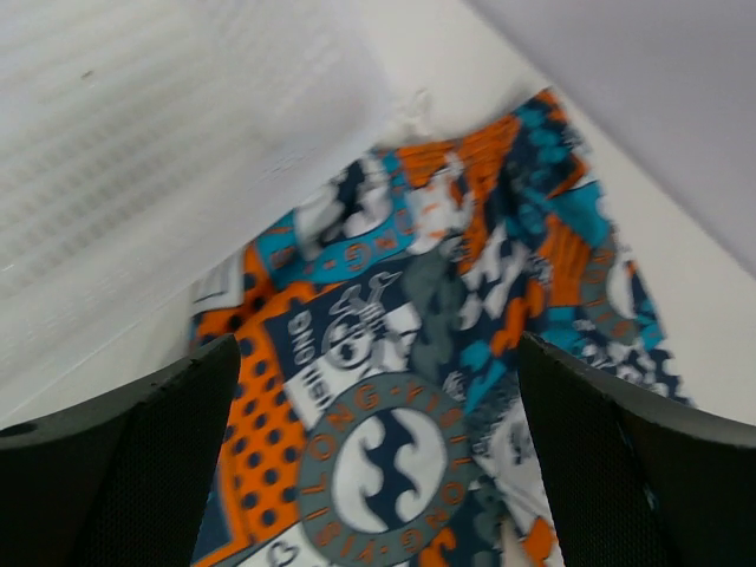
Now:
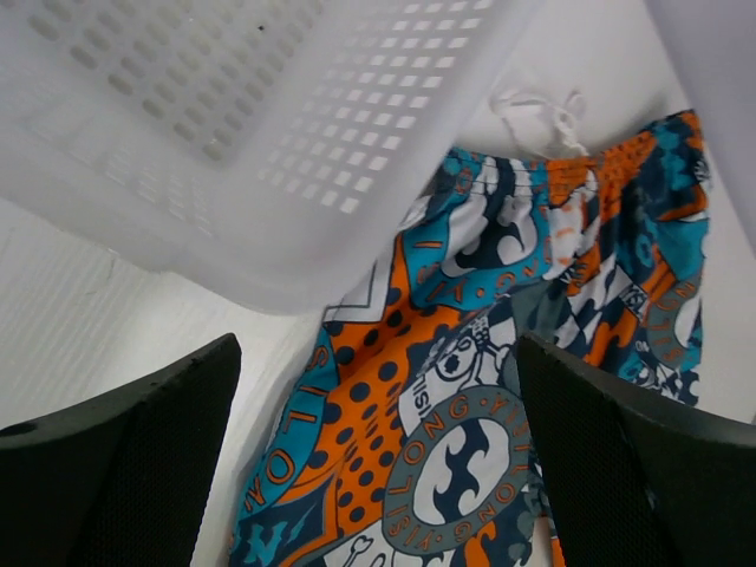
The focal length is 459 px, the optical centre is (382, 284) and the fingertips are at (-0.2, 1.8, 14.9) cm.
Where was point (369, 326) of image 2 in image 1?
[231, 311]
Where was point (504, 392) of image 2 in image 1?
[418, 378]
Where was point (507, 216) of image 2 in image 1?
[361, 200]
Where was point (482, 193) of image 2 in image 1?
[330, 182]
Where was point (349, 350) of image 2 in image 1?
[213, 336]
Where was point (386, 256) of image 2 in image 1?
[240, 249]
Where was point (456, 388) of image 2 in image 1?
[358, 376]
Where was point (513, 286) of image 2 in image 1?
[376, 261]
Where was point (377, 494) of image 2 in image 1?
[288, 494]
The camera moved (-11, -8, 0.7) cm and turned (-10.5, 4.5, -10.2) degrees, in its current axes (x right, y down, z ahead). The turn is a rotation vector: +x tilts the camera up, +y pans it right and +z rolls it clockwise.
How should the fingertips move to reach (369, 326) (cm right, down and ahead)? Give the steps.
Same point in image 1: (231, 311)
Lens distortion: small
With the camera's turn undone = (231, 311) rotated by (10.5, -4.5, 10.2) degrees = (193, 195)
Parallax in x = 193 - 369 = -176 px
Pixels from centre = 193 - 382 = -189 px
Depth = (focal length · move right - pixels from centre · move ahead) / parallax = (459 · (-11) - (-189) · 0.7) / (-176) = (-5049 - (-132.3)) / (-176) = -4916.7 / (-176) = 27.9 cm
Right of the camera = (x - centre x) · depth / focal length = (369 - 382) · 27.9 / 459 = -0.8 cm
Down from the camera = (y - centre y) · depth / focal length = (326 - 284) · 27.9 / 459 = 2.6 cm
From the fingertips = (right, down, depth) - fingertips = (-0.8, 2.6, 27.9) - (-0.2, 1.8, 14.9) = (-0.6, 0.8, 13.0) cm
Would the fingertips close on that exact spot? no
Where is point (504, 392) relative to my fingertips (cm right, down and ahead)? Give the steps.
Same point in image 1: (418, 378)
Lens distortion: small
With the camera's turn undone = (418, 378) rotated by (10.5, -4.5, 10.2) degrees = (372, 294)
Parallax in x = 372 - 504 = -132 px
Pixels from centre = 372 - 382 = -10 px
Depth = (focal length · move right - pixels from centre · move ahead) / parallax = (459 · (-11) - (-10) · 0.7) / (-132) = (-5049 - (-7)) / (-132) = -5042 / (-132) = 38.2 cm
Right of the camera = (x - centre x) · depth / focal length = (504 - 382) · 38.2 / 459 = 10.2 cm
Down from the camera = (y - centre y) · depth / focal length = (392 - 284) · 38.2 / 459 = 9.0 cm
From the fingertips = (right, down, depth) - fingertips = (10.2, 9.0, 38.2) - (-0.2, 1.8, 14.9) = (10.4, 7.2, 23.3) cm
Would the fingertips close on that exact spot? no
